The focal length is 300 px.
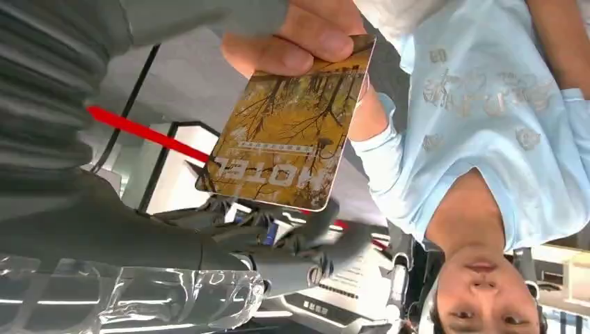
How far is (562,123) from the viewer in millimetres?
546

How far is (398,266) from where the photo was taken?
1684mm
